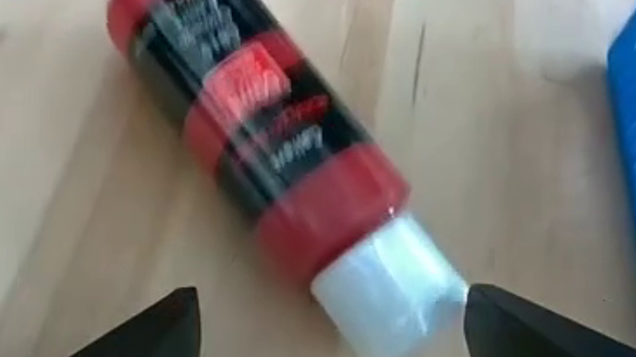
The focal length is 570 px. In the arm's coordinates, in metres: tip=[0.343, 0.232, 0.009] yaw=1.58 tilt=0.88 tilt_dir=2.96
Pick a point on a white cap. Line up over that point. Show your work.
White cap: at (384, 303)
Going straight down, the gripper lands at: (348, 316)
Gap right in the image ~ 0.005 m
Gap up in the image ~ 0.001 m
Image right, in the arm's axes = (cos(yaw), sin(yaw)) = (cos(1.58), sin(1.58)) = (-0.009, 1.000)
Image up, in the arm's axes = (-sin(yaw), cos(yaw)) = (-1.000, -0.009)
Move = gap right * image right + gap up * image up = 0.005 * (-0.009, 1.000) + 0.001 * (-1.000, -0.009) = (-0.001, 0.005) m
Target = tip + move = (0.343, 0.232) + (-0.001, 0.005) = (0.342, 0.237) m
Distance to move = sqrt((-0.001)**2 + 0.005**2) = 0.005 m
Lined up already (within 0.02 m)? 0.005 < 0.02, so yes
